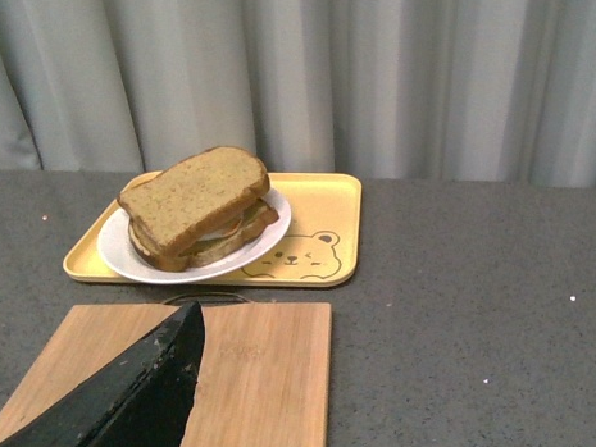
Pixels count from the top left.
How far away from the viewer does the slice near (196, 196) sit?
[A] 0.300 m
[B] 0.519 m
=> B
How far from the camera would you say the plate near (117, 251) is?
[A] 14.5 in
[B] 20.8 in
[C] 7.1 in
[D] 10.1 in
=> B
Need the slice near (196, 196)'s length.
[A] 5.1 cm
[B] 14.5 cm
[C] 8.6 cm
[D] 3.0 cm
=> B
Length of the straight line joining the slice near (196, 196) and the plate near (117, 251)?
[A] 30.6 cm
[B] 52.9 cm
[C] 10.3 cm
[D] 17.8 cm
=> C
